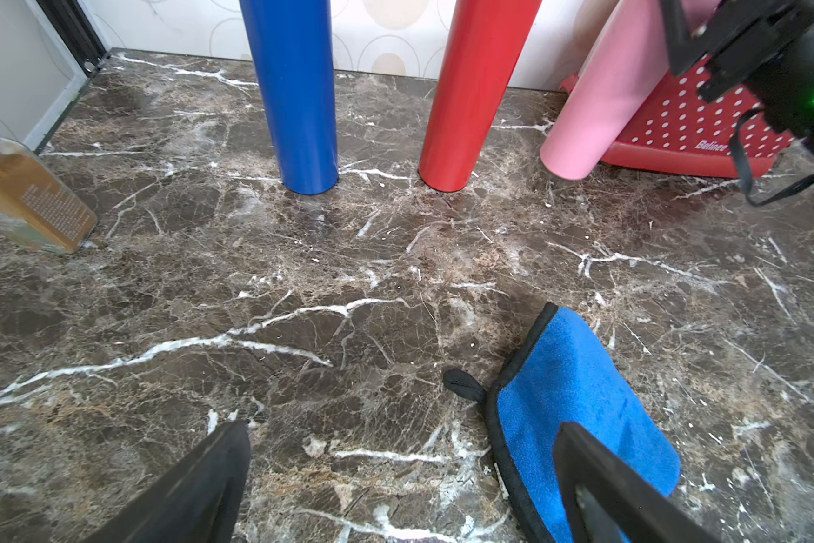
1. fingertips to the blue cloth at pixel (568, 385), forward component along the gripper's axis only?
About 99 millimetres along the axis.
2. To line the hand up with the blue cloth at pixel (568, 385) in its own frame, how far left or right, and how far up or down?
Shift 120 millimetres right and 84 millimetres down.
